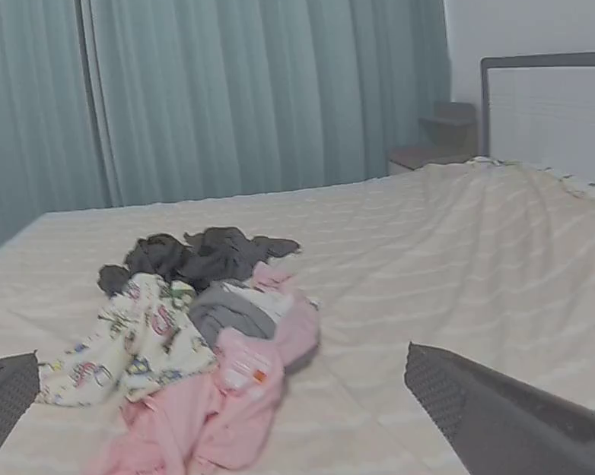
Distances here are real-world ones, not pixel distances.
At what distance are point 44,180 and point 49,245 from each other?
69.1 centimetres

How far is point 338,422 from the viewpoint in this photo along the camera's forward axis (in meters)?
0.535

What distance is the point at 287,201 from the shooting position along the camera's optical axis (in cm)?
147.2

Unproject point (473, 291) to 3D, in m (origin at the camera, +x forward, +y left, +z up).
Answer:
(0.795, -0.356, -0.115)

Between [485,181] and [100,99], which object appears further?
[100,99]

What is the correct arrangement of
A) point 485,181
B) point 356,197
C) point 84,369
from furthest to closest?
point 356,197
point 485,181
point 84,369

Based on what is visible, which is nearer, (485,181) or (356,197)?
(485,181)

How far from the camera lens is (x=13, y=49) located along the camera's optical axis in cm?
137.3

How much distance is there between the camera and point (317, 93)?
5.692 feet

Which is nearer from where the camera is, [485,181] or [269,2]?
[485,181]

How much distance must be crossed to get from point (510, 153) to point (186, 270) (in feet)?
4.507

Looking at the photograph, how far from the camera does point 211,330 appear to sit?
63.3 cm

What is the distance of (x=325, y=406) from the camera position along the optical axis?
0.561 metres

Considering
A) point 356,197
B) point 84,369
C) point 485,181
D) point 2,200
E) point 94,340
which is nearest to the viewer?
point 84,369

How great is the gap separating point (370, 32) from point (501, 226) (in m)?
1.194

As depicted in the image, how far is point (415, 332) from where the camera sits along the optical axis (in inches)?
27.15

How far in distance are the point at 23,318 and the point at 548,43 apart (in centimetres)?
177.1

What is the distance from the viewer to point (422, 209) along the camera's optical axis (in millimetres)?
1241

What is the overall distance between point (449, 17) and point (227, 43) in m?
1.107

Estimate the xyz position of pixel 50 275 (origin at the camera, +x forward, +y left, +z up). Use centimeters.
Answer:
(95.8, 67.0, -12.9)

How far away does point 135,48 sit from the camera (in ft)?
4.915

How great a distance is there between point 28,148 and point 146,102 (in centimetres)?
64.9

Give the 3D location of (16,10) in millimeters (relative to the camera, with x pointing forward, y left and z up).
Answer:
(1305, 1275, 1022)
